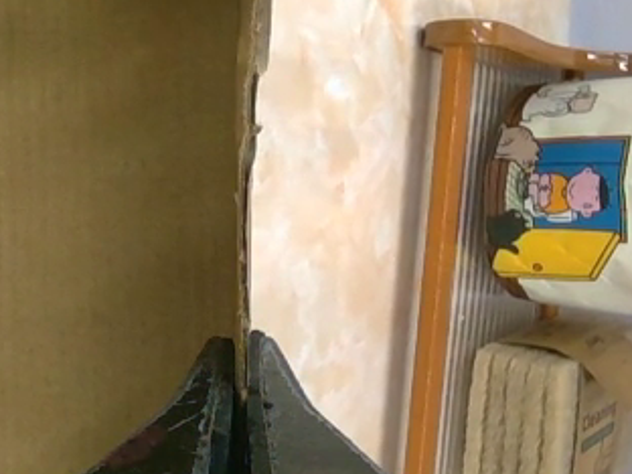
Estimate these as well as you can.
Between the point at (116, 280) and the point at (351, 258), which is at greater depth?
The point at (351, 258)
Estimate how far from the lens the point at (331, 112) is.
Around 13.2 in
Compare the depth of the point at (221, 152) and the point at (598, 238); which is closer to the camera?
The point at (221, 152)
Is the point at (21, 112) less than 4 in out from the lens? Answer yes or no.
No
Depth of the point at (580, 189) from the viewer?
Around 15.3 in
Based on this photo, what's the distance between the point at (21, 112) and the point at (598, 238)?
Around 11.6 in
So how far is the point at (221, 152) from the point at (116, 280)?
Around 1.6 in
